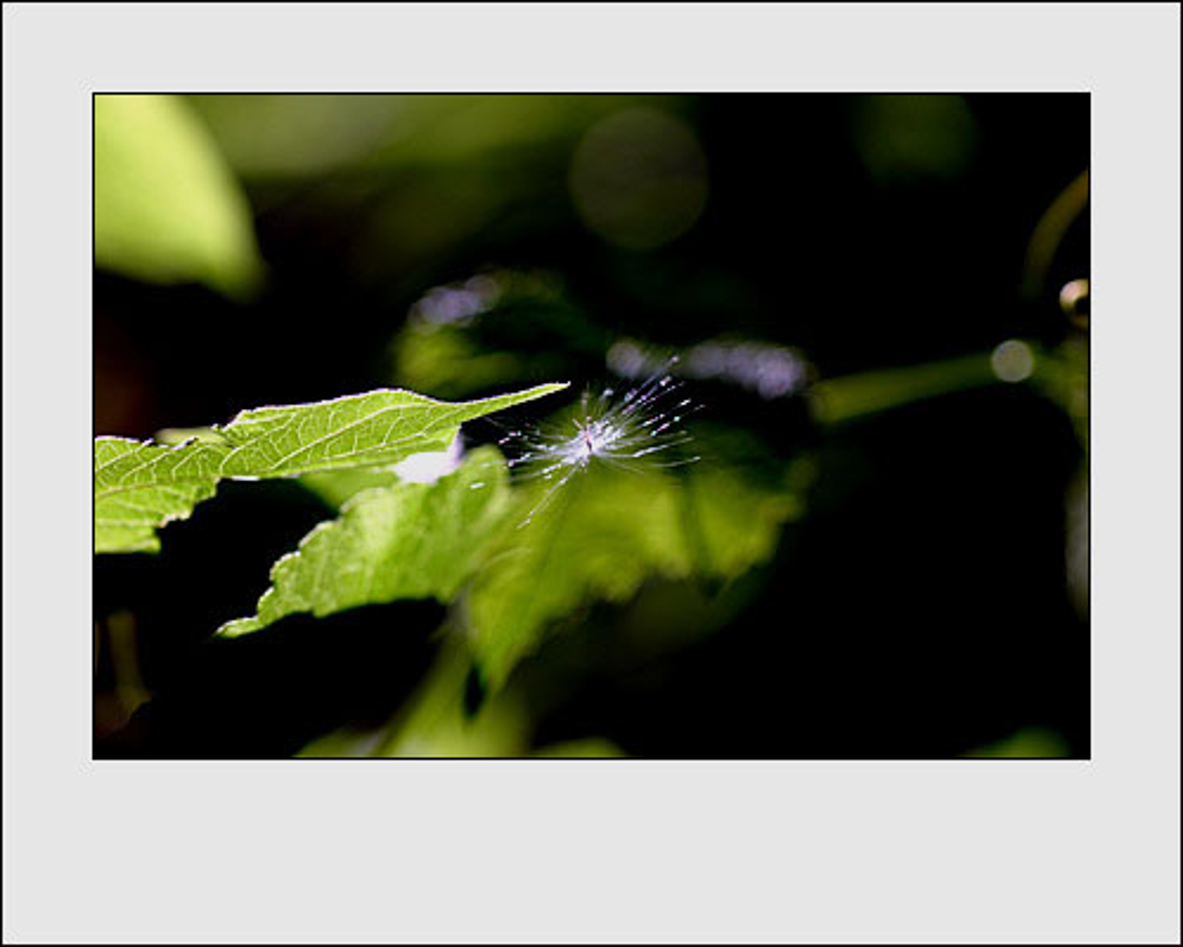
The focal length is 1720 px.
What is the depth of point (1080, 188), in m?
0.210
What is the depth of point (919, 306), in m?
0.219
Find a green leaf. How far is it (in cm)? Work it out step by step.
Location: (270, 455)
Edges: (95, 498), (564, 384)
Size in the image = sqrt((564 - 95)^2 + (498 - 384)^2) = 483 px
Physical size ≈ 4.5 cm
Distance = focal length * physical size / size in the image = 1720 * 4.5 / 483 = 16.0 cm
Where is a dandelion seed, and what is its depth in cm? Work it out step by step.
Location: (606, 436)
Edges: (514, 469), (696, 406)
Size in the image = sqrt((696 - 514)^2 + (469 - 406)^2) = 193 px
Physical size ≈ 2.1 cm
Distance = focal length * physical size / size in the image = 1720 * 2.1 / 193 = 18.7 cm
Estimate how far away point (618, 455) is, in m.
0.193
